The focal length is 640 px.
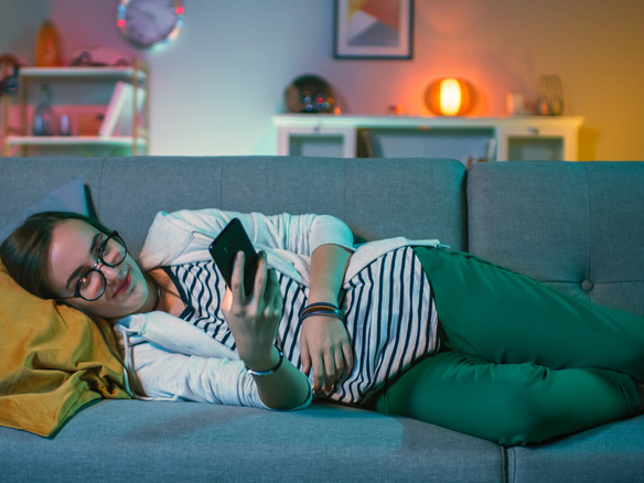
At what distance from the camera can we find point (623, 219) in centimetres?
154

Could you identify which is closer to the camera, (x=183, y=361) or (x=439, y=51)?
(x=183, y=361)

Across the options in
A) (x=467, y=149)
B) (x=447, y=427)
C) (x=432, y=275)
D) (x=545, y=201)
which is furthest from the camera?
(x=467, y=149)

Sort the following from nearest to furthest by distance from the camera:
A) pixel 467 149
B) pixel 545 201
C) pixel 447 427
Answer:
pixel 447 427
pixel 545 201
pixel 467 149

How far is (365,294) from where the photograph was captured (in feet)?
4.08

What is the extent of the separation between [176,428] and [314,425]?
221mm

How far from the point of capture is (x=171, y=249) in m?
1.37

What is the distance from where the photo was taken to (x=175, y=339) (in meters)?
1.21

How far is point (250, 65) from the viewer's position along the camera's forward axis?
160 inches

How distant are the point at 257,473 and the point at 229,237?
0.37 meters

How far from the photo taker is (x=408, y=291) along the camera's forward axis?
1252 mm

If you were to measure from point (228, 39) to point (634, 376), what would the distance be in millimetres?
3464

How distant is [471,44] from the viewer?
404 cm

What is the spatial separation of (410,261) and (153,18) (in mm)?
3317

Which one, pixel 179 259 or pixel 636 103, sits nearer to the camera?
pixel 179 259

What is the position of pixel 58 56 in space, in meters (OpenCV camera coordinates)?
(-1.63, -1.14, 3.86)

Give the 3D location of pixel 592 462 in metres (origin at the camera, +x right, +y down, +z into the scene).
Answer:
(0.40, 0.32, 0.96)

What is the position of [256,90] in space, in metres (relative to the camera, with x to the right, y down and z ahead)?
(-0.42, -0.96, 4.07)

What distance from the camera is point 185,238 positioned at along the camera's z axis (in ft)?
4.50

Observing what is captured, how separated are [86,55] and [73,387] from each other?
3251mm

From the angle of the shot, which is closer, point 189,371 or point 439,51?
point 189,371

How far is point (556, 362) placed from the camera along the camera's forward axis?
1176mm

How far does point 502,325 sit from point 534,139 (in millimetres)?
3105
